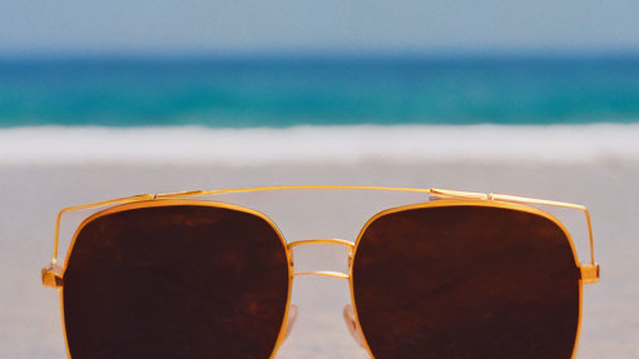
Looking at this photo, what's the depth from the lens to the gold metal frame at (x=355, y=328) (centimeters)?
The estimated depth of the gold metal frame at (x=355, y=328) from the camera is 39.3 cm.

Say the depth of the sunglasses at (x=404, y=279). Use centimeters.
In camera coordinates, the sunglasses at (x=404, y=279) have a depth of 38.6 cm.

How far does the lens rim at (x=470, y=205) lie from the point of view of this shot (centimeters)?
The z-distance from the camera to the lens rim at (x=470, y=205) is 38.4 cm.

